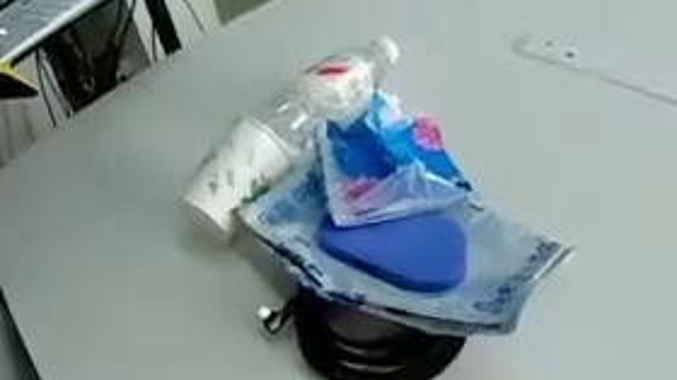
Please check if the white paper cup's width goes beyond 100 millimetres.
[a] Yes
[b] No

[b]

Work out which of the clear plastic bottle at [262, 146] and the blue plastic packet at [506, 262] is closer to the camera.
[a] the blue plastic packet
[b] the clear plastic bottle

[a]

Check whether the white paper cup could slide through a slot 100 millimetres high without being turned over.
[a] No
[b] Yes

[b]

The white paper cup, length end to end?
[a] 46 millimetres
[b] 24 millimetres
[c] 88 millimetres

[c]

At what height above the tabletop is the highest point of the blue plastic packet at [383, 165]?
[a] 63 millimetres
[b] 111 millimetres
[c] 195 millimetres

[a]

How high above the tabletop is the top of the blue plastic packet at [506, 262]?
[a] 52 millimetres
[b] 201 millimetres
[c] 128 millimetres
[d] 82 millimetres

[a]

